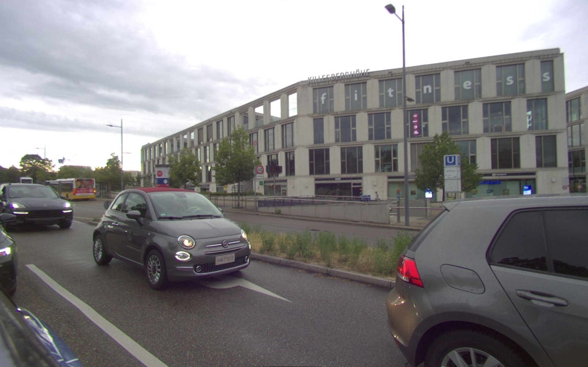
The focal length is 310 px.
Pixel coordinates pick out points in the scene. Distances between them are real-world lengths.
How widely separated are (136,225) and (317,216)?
13.6 meters

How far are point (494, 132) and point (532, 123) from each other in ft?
20.2

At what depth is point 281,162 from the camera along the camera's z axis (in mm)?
43505

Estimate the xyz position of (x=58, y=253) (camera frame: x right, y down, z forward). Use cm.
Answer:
(-531, 160, 702)

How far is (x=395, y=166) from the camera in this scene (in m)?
43.0

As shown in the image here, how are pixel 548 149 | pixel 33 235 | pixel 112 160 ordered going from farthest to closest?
pixel 112 160 → pixel 548 149 → pixel 33 235

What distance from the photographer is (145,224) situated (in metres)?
4.75

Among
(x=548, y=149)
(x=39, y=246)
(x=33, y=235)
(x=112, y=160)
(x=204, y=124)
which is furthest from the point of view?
(x=204, y=124)

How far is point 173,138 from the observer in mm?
75220

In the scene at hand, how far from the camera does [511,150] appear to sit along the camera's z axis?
33.7 m

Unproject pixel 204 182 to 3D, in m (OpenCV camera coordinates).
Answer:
(-17.30, -0.10, 62.45)

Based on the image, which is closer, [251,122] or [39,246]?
[39,246]

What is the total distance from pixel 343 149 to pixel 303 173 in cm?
595

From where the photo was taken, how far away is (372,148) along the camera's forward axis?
124ft

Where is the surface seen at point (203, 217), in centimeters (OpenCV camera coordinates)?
(-149, 59, 532)

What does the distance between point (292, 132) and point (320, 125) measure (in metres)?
4.27

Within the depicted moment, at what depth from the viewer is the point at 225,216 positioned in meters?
5.66

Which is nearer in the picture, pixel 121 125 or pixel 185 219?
pixel 185 219

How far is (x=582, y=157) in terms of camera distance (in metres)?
46.1

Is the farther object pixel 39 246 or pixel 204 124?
pixel 204 124

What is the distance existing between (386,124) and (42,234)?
35.2 metres

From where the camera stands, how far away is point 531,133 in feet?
108

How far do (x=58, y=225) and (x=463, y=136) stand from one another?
3741cm
